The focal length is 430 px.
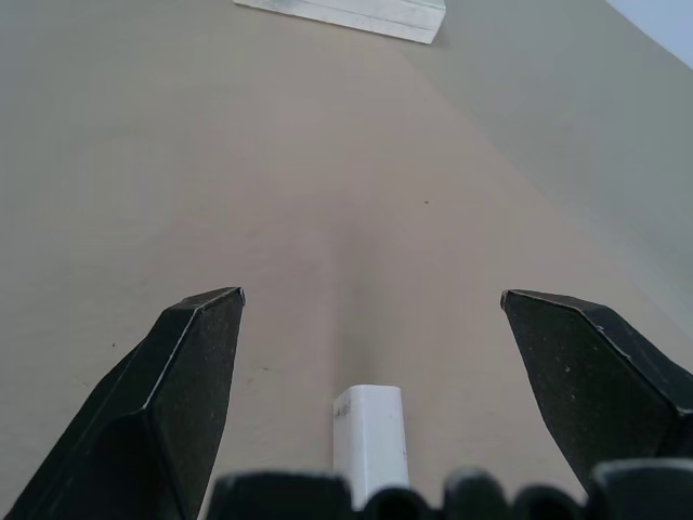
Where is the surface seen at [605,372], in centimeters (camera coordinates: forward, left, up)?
(6.8, -4.2, -1.8)

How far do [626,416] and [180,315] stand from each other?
7.3cm

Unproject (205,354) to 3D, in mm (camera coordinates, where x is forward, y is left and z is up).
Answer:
(77, 25, -17)

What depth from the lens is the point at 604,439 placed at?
6.8cm

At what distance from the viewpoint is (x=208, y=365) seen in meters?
0.079

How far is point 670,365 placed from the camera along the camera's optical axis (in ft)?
0.204

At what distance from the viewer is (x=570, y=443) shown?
77mm

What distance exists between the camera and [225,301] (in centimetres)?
9.1

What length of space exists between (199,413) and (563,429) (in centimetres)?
6.6

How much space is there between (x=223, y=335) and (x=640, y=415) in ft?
0.243

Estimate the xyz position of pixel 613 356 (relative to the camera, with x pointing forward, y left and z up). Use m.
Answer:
(0.066, -0.042, -0.015)

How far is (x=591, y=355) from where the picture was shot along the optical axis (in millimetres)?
70

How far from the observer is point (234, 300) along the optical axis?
0.323 ft

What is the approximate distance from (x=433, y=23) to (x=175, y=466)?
386 millimetres

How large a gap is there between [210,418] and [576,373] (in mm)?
66

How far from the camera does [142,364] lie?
0.209 feet

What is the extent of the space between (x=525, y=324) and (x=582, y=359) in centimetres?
2.0

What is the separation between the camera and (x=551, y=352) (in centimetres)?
8.2
